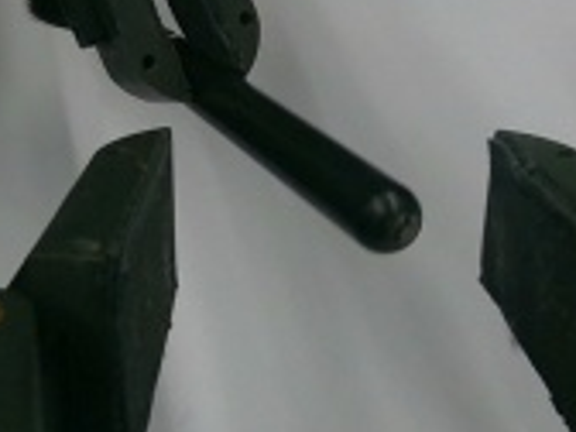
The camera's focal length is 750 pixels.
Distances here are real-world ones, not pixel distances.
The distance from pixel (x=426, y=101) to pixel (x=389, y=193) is 141 mm.
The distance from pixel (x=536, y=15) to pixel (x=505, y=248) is 201 mm.
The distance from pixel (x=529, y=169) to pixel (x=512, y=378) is 123 mm.
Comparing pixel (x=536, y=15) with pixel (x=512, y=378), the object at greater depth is pixel (x=536, y=15).
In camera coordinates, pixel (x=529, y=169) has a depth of 90 mm.
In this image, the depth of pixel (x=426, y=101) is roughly 249 mm.
